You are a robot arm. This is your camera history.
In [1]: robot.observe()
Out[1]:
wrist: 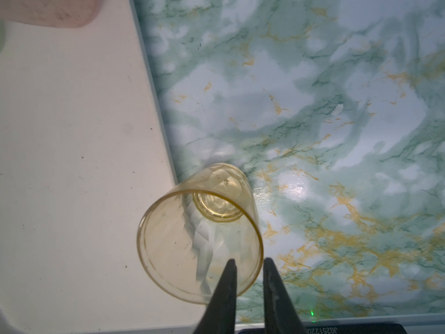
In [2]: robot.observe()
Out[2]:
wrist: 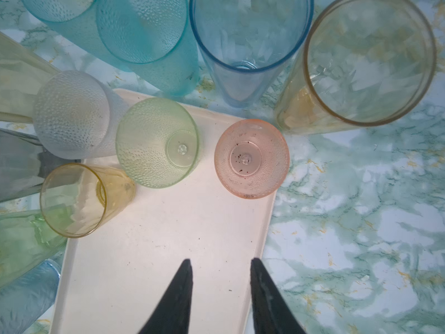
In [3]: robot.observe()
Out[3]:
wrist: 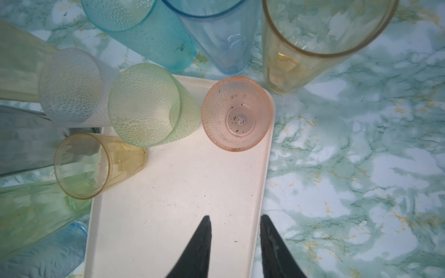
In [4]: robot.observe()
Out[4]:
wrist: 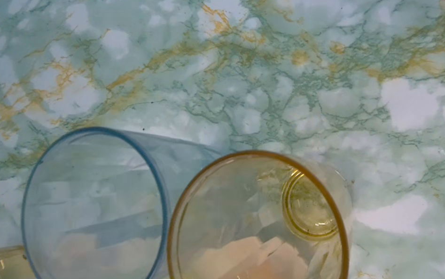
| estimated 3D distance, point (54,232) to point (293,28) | 0.21m |
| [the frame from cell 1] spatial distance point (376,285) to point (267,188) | 0.16m |
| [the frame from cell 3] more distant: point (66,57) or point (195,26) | point (66,57) |
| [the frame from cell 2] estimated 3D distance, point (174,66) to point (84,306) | 0.34m |
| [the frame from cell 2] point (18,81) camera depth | 0.17m |
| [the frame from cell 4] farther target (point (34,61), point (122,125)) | point (34,61) |
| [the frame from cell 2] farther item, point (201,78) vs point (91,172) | point (201,78) |
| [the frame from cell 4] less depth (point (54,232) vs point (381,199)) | point (54,232) |
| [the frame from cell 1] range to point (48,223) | 0.22m |
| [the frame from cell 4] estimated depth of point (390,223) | 0.23m |
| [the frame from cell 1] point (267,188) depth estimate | 0.18m |
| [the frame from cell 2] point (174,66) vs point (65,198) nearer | point (174,66) |
